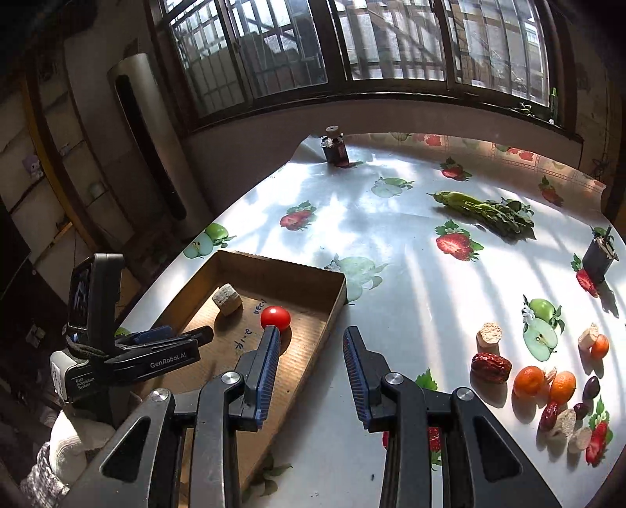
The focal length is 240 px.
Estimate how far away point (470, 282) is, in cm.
25.0
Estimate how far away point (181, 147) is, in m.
1.54
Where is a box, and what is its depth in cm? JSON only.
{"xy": [312, 293], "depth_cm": 28.2}
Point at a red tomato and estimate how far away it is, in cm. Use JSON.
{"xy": [274, 314], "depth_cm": 25.4}
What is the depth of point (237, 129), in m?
1.37
